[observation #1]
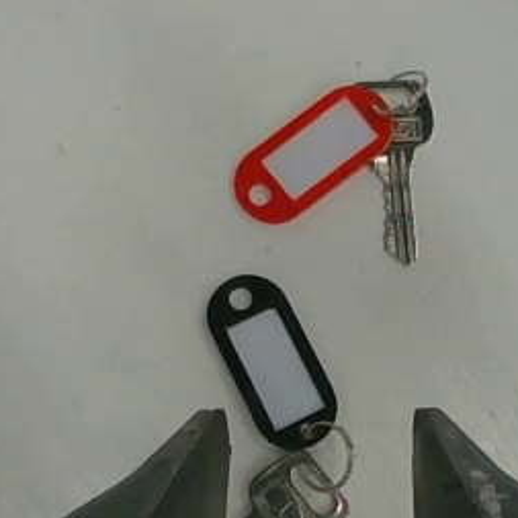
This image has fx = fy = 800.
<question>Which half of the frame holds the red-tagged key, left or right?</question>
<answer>right</answer>
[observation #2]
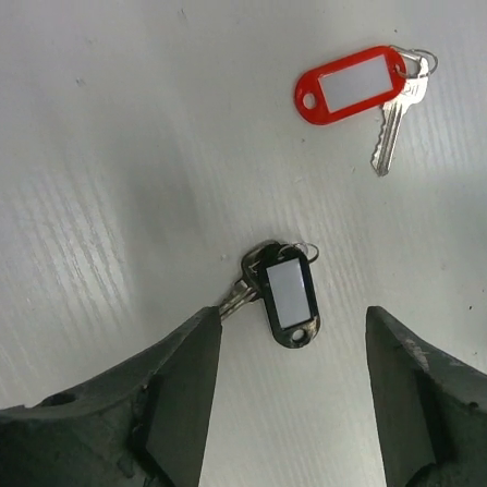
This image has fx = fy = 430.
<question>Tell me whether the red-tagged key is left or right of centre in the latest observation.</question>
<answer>right</answer>
